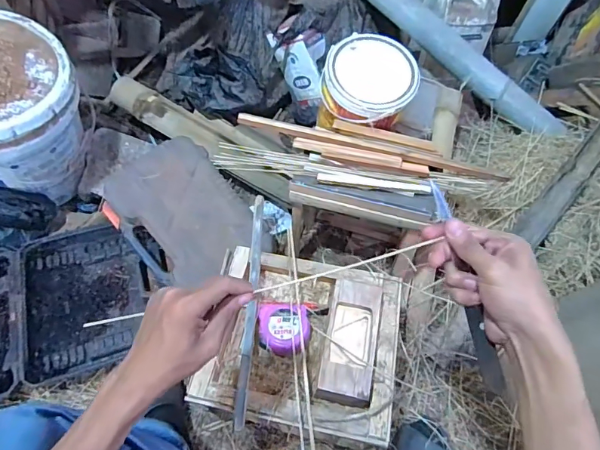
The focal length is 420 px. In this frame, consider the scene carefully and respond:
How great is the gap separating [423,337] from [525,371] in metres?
0.561

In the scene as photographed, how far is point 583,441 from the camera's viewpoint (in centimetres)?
31.2

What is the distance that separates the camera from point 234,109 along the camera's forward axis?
1.021 meters

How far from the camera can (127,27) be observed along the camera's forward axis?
1.253 metres

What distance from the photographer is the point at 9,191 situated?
0.901m

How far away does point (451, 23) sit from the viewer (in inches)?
44.31

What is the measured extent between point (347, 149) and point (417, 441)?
547 millimetres

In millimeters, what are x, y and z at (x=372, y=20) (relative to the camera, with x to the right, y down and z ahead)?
(209, -590, 1228)

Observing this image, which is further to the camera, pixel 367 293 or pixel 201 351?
pixel 367 293

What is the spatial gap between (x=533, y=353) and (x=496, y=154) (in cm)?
81.3

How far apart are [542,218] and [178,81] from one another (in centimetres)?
92.4

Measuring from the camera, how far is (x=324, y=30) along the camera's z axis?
42.27 inches

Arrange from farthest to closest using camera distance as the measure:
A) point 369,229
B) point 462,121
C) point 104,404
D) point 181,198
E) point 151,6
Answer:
point 151,6
point 462,121
point 369,229
point 181,198
point 104,404

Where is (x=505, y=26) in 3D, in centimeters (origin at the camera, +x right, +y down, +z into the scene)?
(63.5, -61.5, 131.3)

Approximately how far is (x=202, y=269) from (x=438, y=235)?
1.931 feet

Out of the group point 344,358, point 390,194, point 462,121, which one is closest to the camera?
point 344,358

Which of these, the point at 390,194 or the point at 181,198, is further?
the point at 181,198

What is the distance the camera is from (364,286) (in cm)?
66.5

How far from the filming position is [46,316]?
868mm

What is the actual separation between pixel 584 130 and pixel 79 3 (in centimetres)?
145.7

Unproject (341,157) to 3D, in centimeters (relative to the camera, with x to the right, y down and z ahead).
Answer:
(7.5, -12.2, 76.6)

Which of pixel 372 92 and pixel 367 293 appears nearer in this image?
pixel 367 293

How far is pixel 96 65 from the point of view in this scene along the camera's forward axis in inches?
46.72
